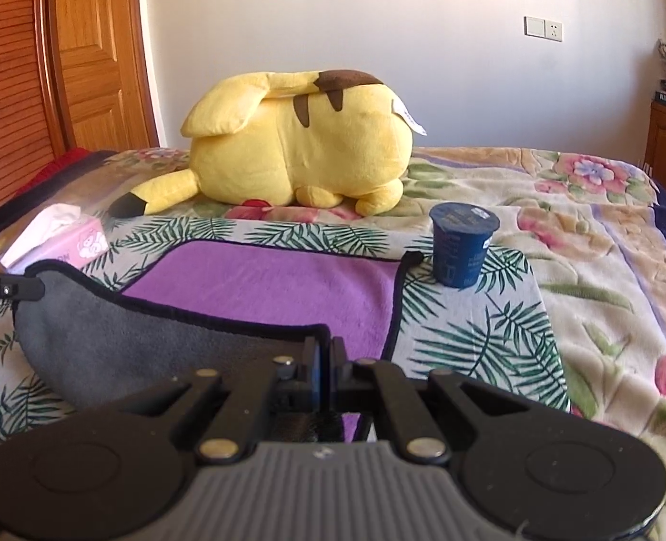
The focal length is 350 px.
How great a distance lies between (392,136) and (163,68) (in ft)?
5.257

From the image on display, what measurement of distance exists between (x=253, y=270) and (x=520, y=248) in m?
0.322

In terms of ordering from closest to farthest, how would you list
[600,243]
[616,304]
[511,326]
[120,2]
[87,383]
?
[87,383], [511,326], [616,304], [600,243], [120,2]

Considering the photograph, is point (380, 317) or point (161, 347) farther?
point (380, 317)

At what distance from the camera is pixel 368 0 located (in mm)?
1078

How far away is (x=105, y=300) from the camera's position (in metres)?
0.183

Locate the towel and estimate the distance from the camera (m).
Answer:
(274, 283), 0.326 m

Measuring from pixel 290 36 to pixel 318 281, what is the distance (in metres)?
1.355

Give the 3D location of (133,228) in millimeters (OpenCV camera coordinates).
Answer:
(-289, -60, 451)

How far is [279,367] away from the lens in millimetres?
93

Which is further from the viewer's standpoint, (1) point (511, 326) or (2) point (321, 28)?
(2) point (321, 28)

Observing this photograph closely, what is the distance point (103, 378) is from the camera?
0.158 meters

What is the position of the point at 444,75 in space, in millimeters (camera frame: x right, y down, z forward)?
(439, -755, 1178)

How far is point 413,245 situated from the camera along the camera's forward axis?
1.254 ft

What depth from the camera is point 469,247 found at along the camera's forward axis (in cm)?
28.9

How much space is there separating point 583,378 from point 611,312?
0.367 feet

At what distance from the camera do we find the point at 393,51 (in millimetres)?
1178

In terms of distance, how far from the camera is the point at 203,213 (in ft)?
1.700
